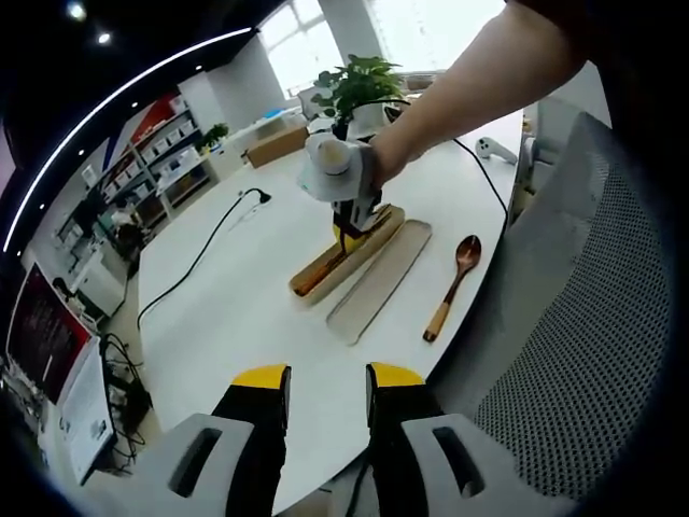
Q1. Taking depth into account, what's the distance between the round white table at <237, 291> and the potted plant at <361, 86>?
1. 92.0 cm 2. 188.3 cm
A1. 1.

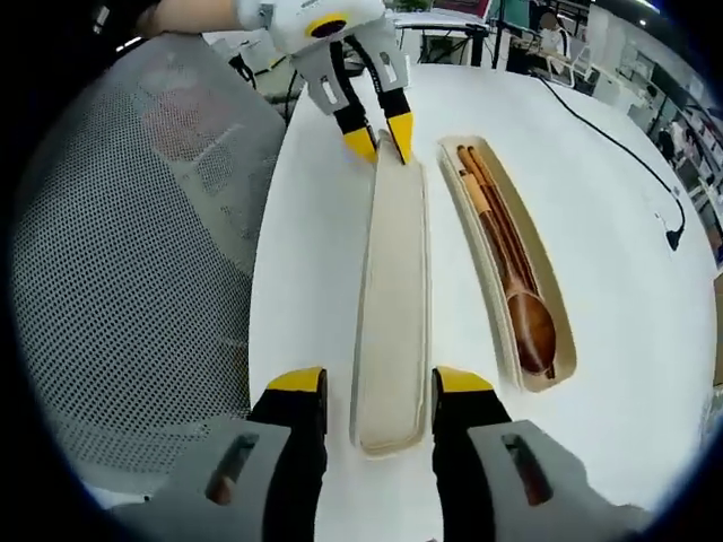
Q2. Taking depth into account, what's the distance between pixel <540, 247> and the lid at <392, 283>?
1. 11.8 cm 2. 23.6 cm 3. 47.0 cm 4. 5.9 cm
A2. 1.

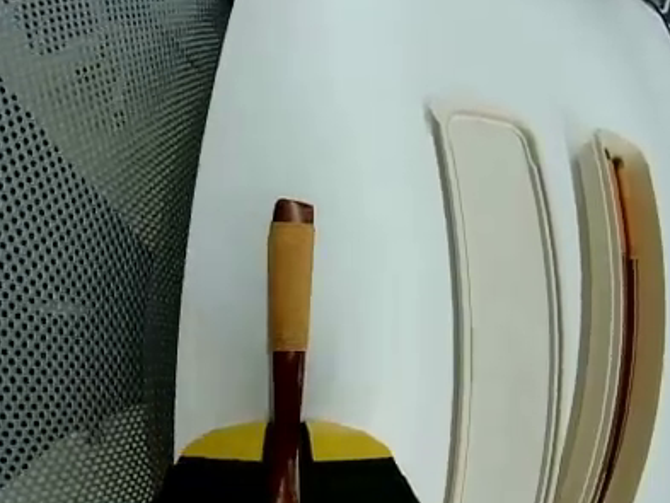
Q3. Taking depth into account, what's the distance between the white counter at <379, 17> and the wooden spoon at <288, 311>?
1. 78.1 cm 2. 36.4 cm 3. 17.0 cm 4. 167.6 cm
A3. 3.

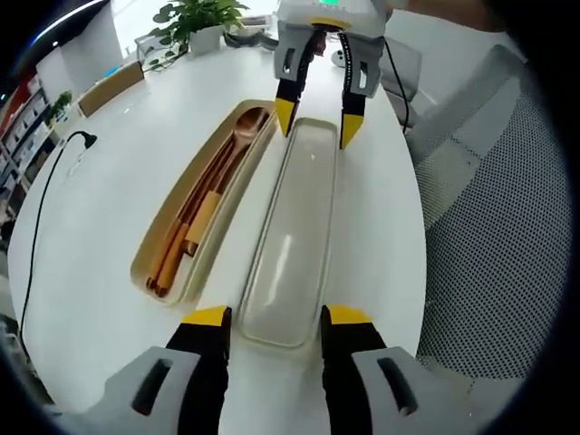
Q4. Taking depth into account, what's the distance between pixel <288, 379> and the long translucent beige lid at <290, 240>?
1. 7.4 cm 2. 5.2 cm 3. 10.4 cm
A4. 3.

